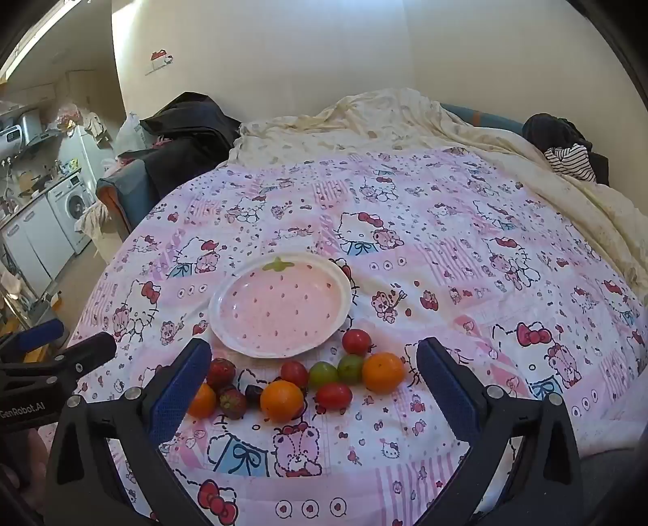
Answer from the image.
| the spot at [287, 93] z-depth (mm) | 1325 |
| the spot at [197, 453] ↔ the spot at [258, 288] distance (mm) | 263 |
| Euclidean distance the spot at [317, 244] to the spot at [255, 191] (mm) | 337 |
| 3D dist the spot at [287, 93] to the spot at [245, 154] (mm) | 710 |
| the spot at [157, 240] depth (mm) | 466 |
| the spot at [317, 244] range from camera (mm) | 424 |
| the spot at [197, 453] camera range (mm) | 169 |
